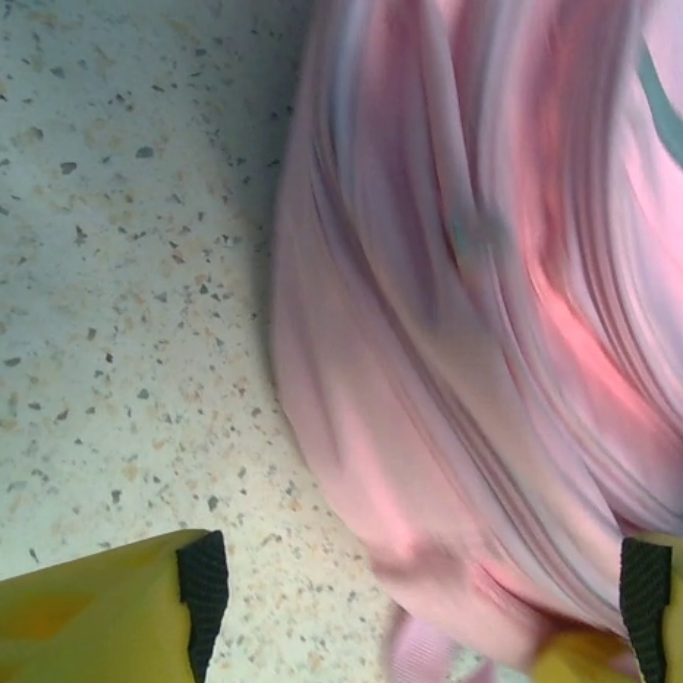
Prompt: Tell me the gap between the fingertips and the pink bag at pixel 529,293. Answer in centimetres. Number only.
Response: 6.7

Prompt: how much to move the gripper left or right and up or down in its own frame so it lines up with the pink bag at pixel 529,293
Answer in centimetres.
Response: 2.5 right and 2.5 up

